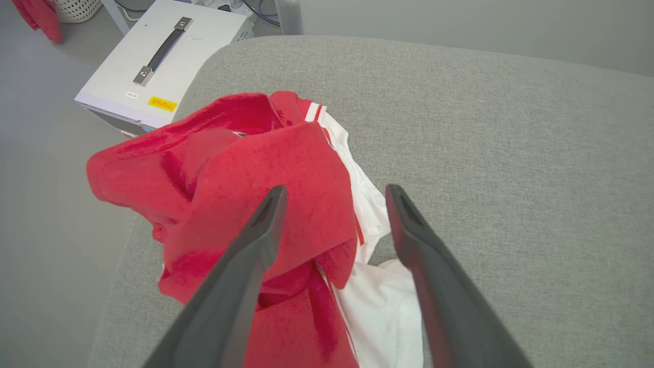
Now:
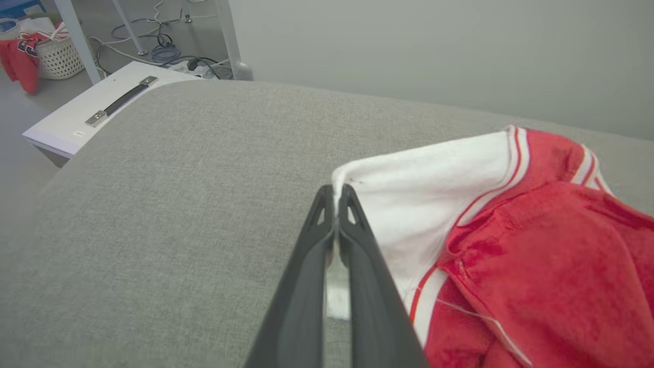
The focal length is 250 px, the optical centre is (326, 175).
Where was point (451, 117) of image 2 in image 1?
[570, 88]
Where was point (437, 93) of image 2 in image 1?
[525, 28]
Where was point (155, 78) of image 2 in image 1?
[189, 20]
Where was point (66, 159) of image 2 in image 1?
[123, 120]
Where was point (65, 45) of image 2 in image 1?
out of view
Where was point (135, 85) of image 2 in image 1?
[171, 30]
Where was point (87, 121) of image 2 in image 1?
[135, 80]
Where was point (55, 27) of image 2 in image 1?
out of view
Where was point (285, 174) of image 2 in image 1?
[401, 173]
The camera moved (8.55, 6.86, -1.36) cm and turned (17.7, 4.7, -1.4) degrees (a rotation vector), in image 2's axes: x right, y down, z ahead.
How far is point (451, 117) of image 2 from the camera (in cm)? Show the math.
In image 1: (570, 88)
Lens distortion: too large to triangulate
Depth: about 30.5 cm
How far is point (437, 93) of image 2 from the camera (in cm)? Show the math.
In image 1: (525, 28)
Lens distortion: too large to triangulate
Depth: about 54.0 cm
